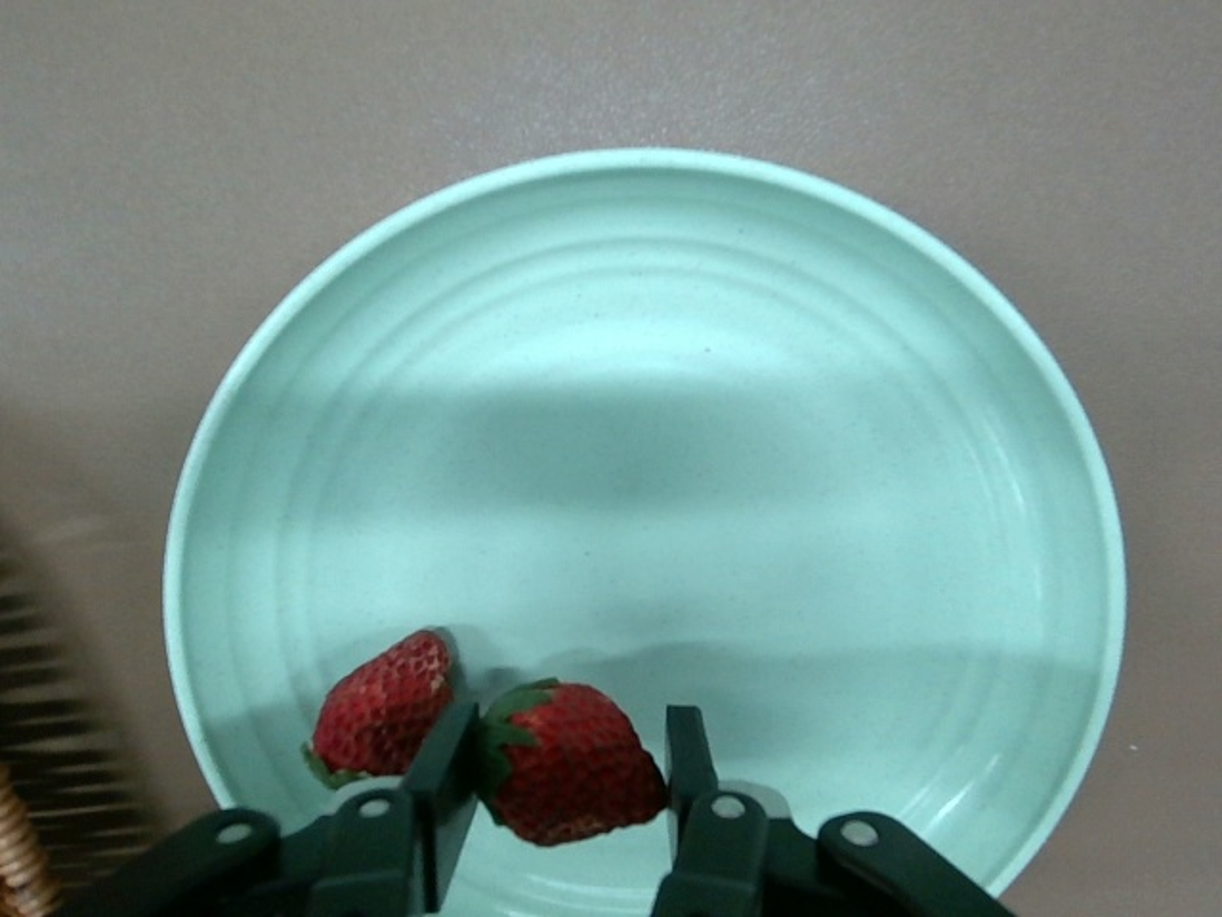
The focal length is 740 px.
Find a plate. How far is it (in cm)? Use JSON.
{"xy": [671, 423], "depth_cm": 16.6}
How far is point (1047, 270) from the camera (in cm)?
16.0
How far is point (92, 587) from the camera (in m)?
0.178
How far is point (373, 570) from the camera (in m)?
0.173
